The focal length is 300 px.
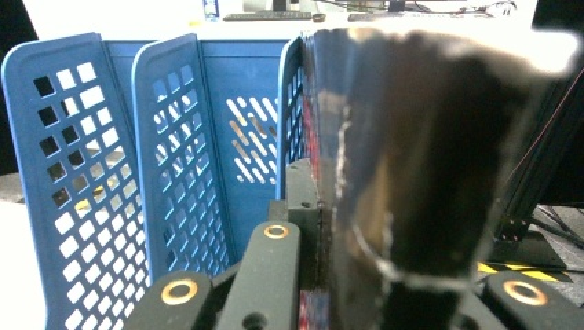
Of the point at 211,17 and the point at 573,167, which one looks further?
the point at 211,17

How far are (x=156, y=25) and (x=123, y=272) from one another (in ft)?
4.328

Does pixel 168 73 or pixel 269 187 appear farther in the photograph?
pixel 269 187

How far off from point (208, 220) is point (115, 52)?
162 mm

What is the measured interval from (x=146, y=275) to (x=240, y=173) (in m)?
0.158

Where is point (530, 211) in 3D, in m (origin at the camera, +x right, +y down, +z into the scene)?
(0.893, 0.173, 1.106)

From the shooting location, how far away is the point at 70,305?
0.228 m

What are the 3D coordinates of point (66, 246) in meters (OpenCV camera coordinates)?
(-0.176, 0.064, 0.232)

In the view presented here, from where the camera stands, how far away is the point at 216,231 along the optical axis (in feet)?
0.956

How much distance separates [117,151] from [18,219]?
1.098ft

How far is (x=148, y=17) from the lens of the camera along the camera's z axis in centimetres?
128.5

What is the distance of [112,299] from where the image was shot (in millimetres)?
271

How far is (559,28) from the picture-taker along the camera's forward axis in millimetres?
819

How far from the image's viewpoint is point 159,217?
0.640 ft

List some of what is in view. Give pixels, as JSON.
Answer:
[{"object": "blue divider", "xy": [292, 124]}, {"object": "magazine", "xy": [427, 172]}]

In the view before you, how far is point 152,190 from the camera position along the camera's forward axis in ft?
0.610

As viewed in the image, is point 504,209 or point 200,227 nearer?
point 200,227

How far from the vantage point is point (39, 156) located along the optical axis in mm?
196
